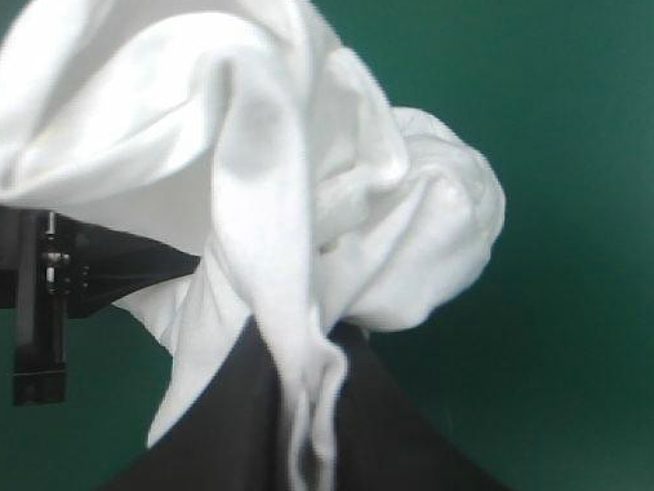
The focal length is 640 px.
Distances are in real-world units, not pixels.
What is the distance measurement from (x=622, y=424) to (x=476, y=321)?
0.06 m

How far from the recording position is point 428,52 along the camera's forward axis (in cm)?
26.4

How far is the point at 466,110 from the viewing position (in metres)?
0.25

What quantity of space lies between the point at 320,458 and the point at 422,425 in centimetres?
1.7

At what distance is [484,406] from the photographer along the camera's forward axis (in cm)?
24.1

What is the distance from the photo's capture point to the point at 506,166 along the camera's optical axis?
24.0 cm

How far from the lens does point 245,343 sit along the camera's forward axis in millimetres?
105

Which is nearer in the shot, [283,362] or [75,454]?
[283,362]

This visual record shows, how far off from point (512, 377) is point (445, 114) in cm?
10.3

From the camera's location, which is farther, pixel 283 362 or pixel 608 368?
pixel 608 368

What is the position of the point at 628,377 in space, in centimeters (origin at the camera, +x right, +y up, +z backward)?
(9.5, -4.1, -21.2)

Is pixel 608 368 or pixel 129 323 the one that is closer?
pixel 608 368

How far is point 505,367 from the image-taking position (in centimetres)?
23.7

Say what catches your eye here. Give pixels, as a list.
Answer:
- T-shirt (232, 171)

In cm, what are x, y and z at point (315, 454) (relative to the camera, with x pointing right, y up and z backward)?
(-0.2, -3.0, -9.5)

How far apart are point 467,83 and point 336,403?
7.52 inches

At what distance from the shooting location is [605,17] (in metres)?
0.22

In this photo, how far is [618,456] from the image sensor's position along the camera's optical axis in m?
0.21
